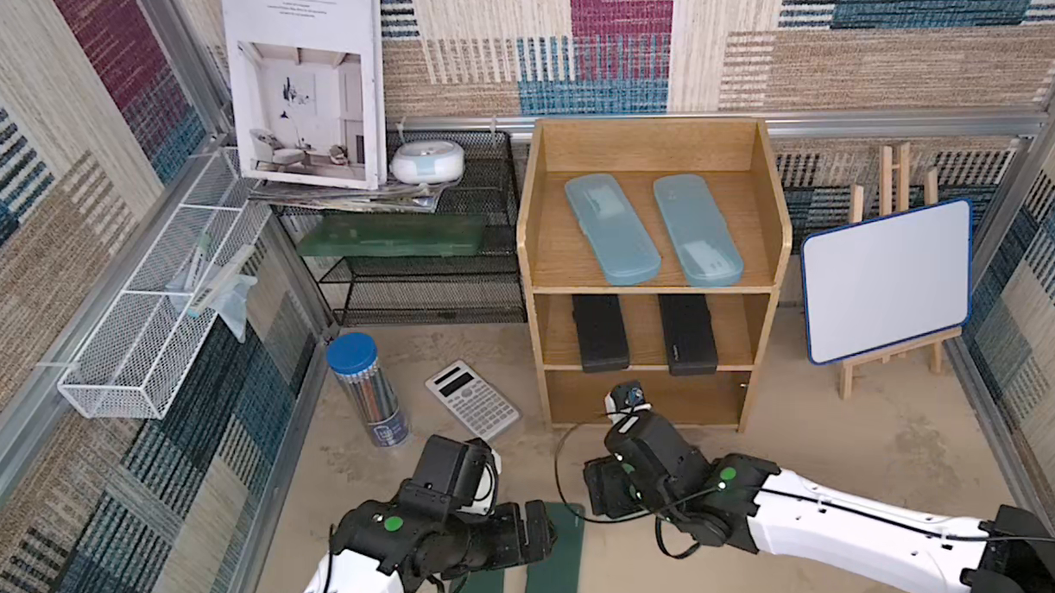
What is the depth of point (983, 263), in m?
1.163
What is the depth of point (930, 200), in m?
1.014
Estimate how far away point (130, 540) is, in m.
0.772
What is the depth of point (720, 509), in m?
0.585
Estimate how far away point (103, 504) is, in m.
0.730
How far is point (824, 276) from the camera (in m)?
0.994
